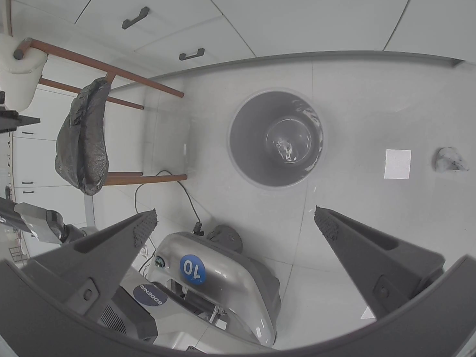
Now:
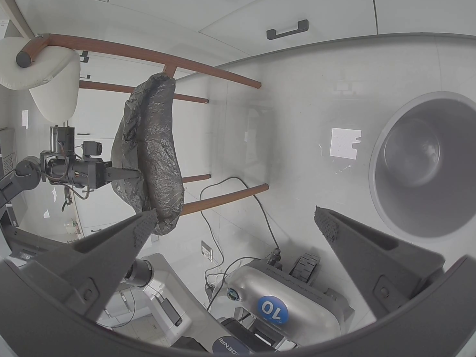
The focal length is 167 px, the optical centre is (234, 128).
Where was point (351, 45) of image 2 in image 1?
[248, 65]
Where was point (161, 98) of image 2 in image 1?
[100, 96]
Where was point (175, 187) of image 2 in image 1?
[102, 158]
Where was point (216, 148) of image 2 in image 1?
[148, 148]
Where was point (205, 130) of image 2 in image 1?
[139, 133]
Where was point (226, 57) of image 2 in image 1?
[154, 71]
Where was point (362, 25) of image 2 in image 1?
[241, 52]
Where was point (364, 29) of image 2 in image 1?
[244, 54]
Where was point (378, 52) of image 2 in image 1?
[266, 70]
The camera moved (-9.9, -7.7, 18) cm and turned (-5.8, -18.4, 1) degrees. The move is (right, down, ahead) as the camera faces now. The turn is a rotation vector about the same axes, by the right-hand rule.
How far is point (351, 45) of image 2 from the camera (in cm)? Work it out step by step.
Match in image 1: (248, 65)
Lens distortion: too large to triangulate
Depth by eye ≈ 41.6 cm
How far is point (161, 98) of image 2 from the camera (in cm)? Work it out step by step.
Match in image 1: (100, 96)
Lens distortion: too large to triangulate
Depth by eye ≈ 35.0 cm
